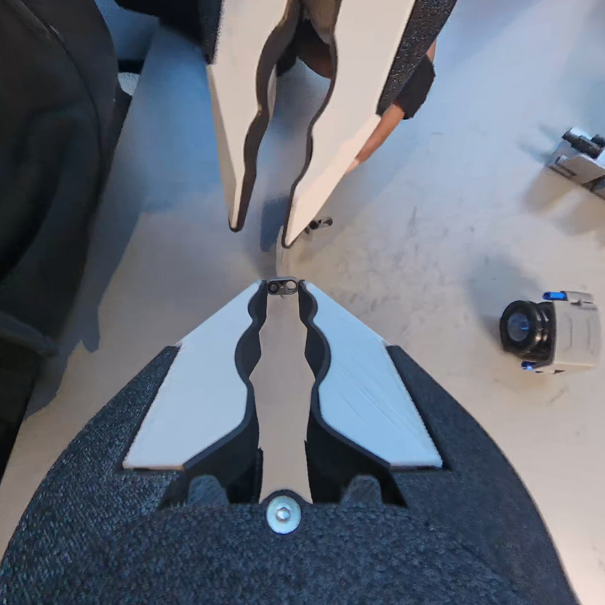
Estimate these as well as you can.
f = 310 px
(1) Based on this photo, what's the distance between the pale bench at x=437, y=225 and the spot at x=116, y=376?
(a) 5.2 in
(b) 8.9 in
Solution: b
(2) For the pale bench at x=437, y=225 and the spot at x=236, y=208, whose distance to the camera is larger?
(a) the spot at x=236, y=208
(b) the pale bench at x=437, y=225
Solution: b
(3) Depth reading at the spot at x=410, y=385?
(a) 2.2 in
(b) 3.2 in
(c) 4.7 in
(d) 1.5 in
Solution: b
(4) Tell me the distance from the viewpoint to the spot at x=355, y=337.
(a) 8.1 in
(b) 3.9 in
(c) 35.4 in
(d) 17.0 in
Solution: b
